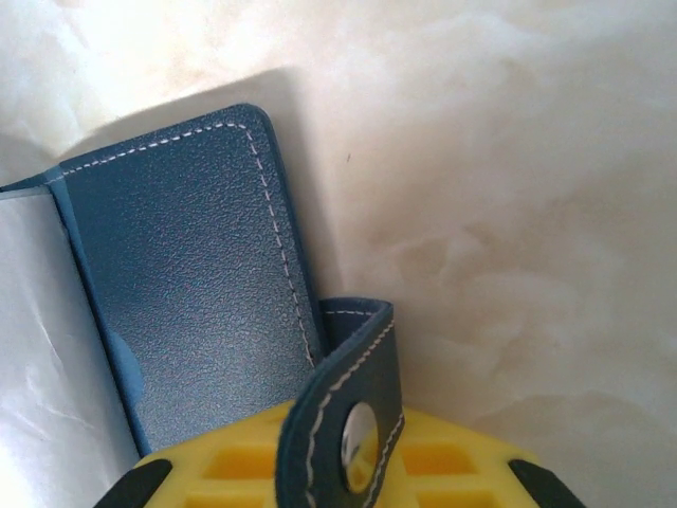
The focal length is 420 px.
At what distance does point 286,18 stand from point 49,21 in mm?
68

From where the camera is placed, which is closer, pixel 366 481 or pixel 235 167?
pixel 366 481

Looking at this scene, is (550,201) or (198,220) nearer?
(550,201)

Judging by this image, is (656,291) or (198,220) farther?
(198,220)

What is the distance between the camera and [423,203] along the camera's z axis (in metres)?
0.07

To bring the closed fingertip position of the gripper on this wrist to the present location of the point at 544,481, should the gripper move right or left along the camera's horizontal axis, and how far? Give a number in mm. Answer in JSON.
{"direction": "right", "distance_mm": 28}

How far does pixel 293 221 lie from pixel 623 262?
0.06 m

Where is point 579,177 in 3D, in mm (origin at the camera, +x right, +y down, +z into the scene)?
(36, -12, 63)

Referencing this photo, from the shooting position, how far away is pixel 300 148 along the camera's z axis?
3.20 inches

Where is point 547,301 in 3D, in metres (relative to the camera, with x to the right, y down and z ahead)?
(0.035, 0.007, 0.069)

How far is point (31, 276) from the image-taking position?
0.337 ft

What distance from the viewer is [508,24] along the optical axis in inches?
2.41

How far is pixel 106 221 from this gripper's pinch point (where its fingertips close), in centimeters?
7.2

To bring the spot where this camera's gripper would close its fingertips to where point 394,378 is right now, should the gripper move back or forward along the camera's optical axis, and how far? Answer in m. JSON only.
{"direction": "back", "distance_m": 0.020}

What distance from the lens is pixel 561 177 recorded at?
0.209 feet

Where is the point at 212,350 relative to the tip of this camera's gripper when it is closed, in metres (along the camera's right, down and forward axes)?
(-0.030, -0.014, 0.002)

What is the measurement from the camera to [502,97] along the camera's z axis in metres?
0.06

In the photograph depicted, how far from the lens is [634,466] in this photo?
0.07m

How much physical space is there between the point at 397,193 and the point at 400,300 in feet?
0.07

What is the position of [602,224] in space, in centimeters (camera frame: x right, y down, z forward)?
(4.0, -0.5, 6.3)

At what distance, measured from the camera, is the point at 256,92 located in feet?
0.27

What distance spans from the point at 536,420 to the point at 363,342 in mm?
38

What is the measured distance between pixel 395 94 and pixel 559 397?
60mm

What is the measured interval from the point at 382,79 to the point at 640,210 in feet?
0.15

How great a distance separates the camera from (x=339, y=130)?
77 millimetres
